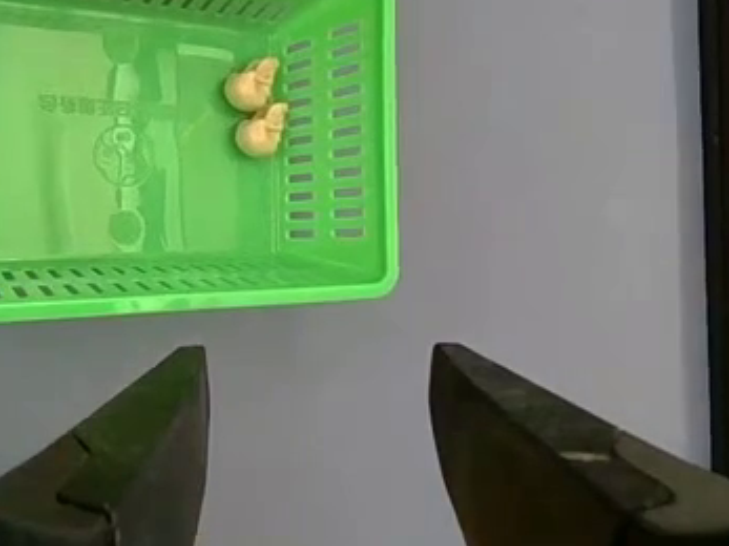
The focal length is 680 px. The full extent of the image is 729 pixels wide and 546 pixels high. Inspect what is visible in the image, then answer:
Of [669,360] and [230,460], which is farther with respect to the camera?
[669,360]

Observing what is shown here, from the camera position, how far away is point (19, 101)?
8.17 inches

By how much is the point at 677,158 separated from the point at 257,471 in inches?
12.05

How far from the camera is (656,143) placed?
0.412m

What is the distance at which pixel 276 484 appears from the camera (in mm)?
268

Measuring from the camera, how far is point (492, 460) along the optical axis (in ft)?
0.286

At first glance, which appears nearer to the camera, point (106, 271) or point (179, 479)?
point (179, 479)

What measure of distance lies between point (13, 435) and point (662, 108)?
0.377m

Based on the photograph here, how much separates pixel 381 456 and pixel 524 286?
0.370 ft

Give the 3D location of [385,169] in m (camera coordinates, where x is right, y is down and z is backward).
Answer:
(0.006, -0.034, -0.228)

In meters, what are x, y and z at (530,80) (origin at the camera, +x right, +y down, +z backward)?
(0.079, -0.094, -0.351)

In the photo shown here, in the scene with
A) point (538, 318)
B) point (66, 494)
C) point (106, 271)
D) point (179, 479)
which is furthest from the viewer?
point (538, 318)

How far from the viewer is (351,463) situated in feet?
0.950

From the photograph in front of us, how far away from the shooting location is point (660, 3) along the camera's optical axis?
412mm

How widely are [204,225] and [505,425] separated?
0.182 meters

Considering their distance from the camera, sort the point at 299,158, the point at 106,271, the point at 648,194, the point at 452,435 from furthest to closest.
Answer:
the point at 648,194 > the point at 299,158 > the point at 106,271 > the point at 452,435

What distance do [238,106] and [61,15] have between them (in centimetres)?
6.8

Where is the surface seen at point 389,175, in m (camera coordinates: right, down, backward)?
(0.007, -0.032, -0.229)

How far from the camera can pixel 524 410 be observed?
85mm

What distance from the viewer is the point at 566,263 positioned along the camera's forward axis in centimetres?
36.8

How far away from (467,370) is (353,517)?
214 millimetres

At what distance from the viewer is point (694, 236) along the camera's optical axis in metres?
0.434

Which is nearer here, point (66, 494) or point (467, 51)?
point (66, 494)
